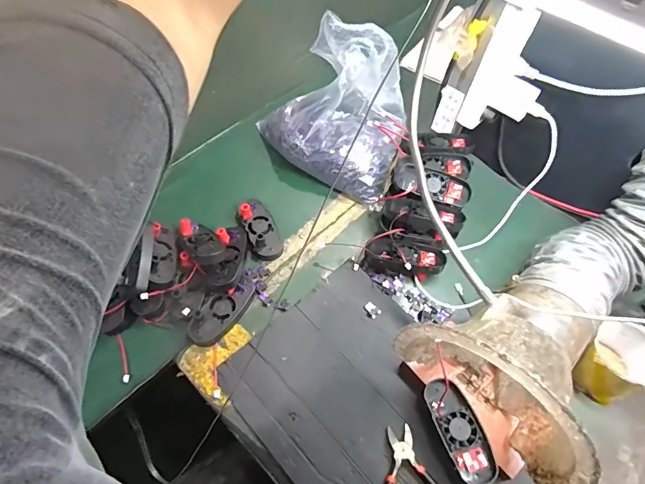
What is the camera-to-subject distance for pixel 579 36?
0.541 m

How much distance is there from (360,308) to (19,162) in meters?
0.500

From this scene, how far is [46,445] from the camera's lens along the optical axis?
5.44 inches

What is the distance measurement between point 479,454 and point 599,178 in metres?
0.440

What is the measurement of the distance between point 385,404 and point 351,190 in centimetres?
33.4

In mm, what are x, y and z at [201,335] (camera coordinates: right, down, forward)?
(-166, 127, 553)

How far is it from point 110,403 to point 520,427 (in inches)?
19.75

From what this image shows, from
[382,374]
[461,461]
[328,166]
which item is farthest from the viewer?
[328,166]

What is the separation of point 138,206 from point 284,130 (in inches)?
21.75

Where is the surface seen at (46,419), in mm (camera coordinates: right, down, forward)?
(-96, 61, 138)

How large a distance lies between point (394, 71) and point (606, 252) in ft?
1.324

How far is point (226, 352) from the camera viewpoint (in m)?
0.553

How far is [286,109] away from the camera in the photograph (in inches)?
28.41

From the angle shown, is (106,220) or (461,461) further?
(461,461)

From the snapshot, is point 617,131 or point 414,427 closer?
point 414,427

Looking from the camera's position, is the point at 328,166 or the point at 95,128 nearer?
the point at 95,128

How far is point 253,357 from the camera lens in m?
0.551

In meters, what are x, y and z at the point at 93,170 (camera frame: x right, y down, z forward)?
(-0.088, -0.027, 0.153)

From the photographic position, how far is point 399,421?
20.49 inches

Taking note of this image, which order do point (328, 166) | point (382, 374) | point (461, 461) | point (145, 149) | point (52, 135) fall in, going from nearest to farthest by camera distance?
point (52, 135) → point (145, 149) → point (461, 461) → point (382, 374) → point (328, 166)

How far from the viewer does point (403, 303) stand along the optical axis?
0.606 m

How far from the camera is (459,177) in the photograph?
26.14 inches

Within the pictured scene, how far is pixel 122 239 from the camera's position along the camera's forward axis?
174 millimetres
